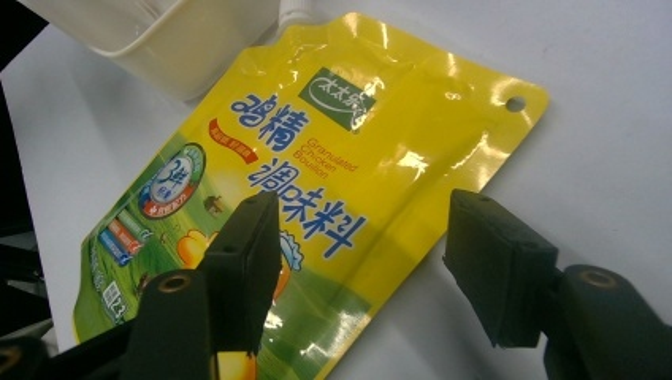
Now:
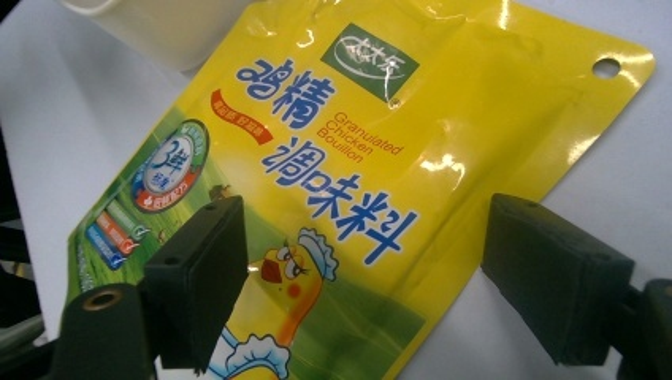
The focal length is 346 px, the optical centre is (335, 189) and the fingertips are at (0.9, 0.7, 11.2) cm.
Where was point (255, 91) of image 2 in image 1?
[246, 120]
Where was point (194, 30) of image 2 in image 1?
[196, 69]
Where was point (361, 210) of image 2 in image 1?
[323, 215]
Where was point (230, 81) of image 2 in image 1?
[225, 112]
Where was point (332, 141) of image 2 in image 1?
[304, 161]
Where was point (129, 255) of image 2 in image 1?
[135, 254]
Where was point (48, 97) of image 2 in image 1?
[61, 120]
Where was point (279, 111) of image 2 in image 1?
[264, 137]
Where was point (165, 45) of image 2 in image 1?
[172, 80]
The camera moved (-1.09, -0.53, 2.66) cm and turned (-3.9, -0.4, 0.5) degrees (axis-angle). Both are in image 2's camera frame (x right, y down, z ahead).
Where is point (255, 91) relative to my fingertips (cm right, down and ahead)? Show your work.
In image 1: (246, 120)
Lens distortion: small
Without the rotation = (246, 120) rotated by (3.9, 0.4, -0.5) degrees = (246, 96)
Parallax in x = 246 - 255 = -9 px, too small to triangulate
Depth ≈ 14.0 cm
Right of the camera = (x - centre x) * depth / focal length = (255 - 335) * 14.0 / 346 = -3.2 cm
Down from the camera = (y - centre y) * depth / focal length = (91 - 189) * 14.0 / 346 = -4.0 cm
From the fingertips = (right, down, depth) - fingertips = (-3.2, -4.0, 14.0) - (0.9, 0.7, 11.2) = (-4.1, -4.7, 2.8) cm
Would closing now pinch that exact spot? no
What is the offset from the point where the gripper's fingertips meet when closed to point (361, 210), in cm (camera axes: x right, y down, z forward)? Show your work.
In image 1: (323, 215)
Lens distortion: small
Without the rotation = (323, 215) rotated by (3.9, 0.4, -0.5) degrees = (326, 191)
Parallax in x = 326 - 361 = -35 px
Pixels from centre = 326 - 335 = -9 px
Depth = (focal length * move right - pixels from centre * move ahead) / parallax = (346 * (-1.09) - (-9) * 2.66) / (-35) = (-377.14 - (-23.94)) / (-35) = -353.2 / (-35) = 10.1 cm
Right of the camera = (x - centre x) * depth / focal length = (361 - 335) * 10.1 / 346 = 0.8 cm
Down from the camera = (y - centre y) * depth / focal length = (210 - 189) * 10.1 / 346 = 0.6 cm
From the fingertips = (right, down, depth) - fingertips = (0.8, 0.6, 10.1) - (0.9, 0.7, 11.2) = (-0.1, -0.1, -1.1) cm
Would closing now pinch that exact spot? yes
